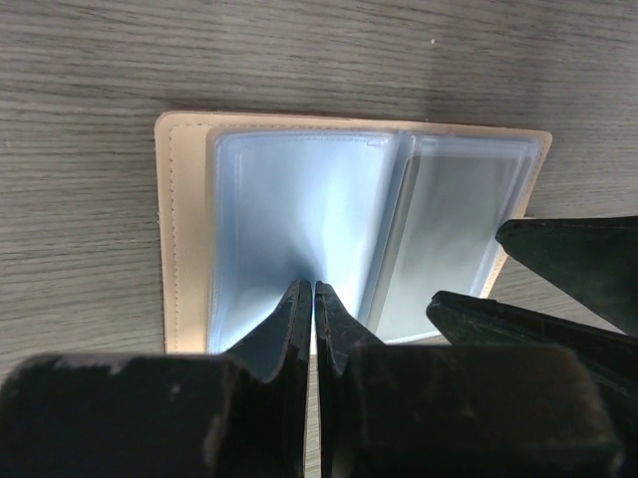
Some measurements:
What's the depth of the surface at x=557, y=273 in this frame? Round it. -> 0.16 m
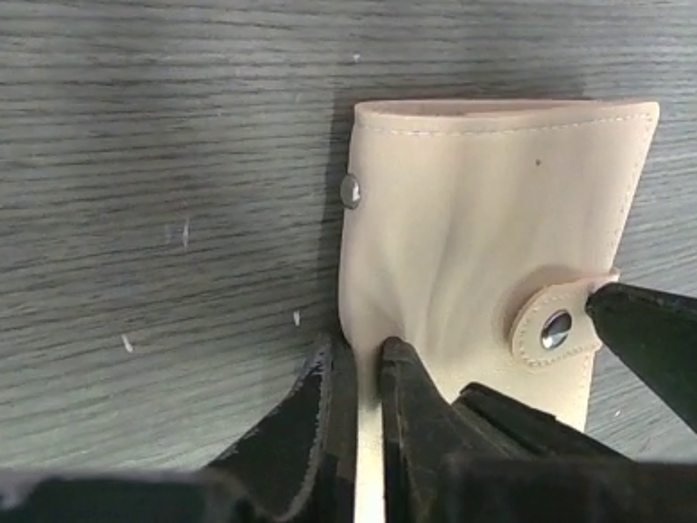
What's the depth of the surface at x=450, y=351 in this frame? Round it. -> 0.15 m
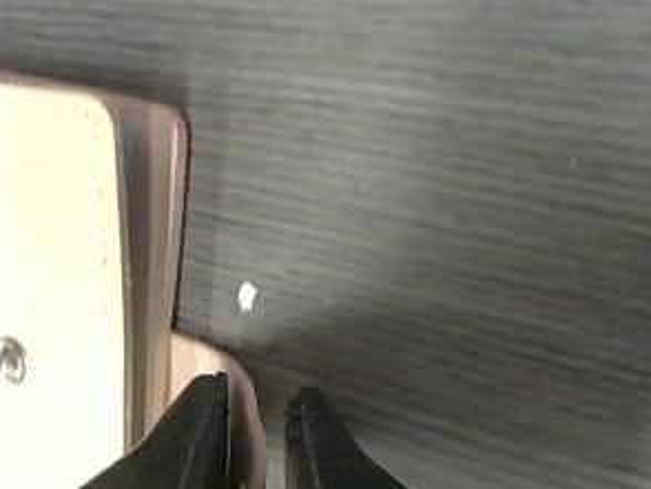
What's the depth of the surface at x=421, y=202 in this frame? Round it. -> 0.13 m
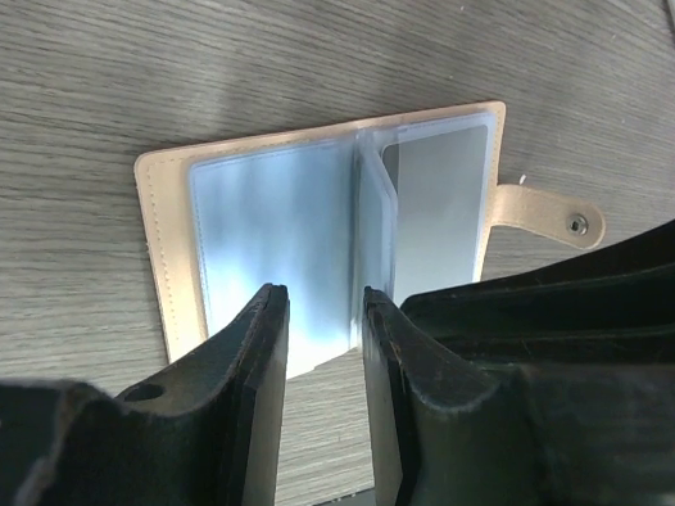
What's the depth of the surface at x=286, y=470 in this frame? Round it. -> 0.25 m
